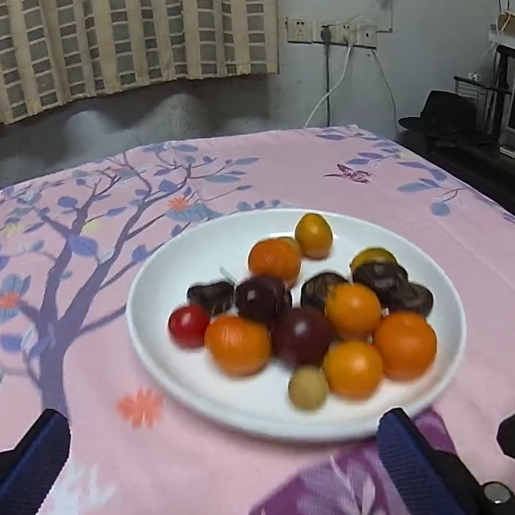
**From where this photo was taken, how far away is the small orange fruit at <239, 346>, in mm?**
The small orange fruit at <239, 346> sits about 235mm away.

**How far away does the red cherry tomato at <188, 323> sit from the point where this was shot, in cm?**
It's about 26.0cm away.

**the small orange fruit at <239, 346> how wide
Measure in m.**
Just about 0.044m.

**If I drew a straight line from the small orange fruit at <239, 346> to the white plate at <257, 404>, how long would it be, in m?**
They're about 0.039m apart.

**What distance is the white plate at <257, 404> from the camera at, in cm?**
23.2cm.

